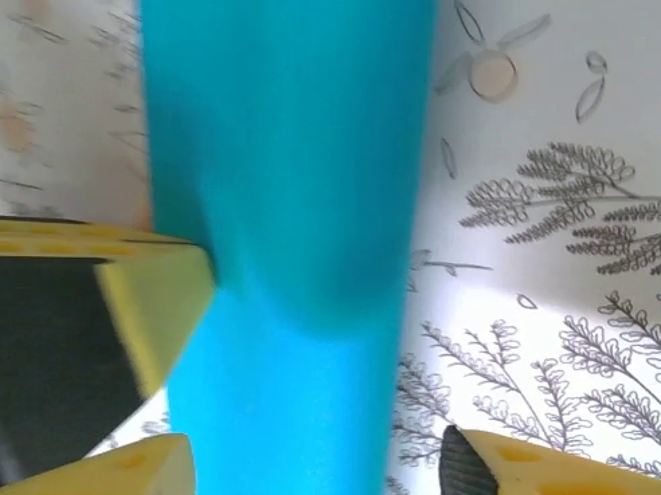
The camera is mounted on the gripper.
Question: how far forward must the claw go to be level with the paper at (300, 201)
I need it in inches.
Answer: 1.9 in along the approach axis.

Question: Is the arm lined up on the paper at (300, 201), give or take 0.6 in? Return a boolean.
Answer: False

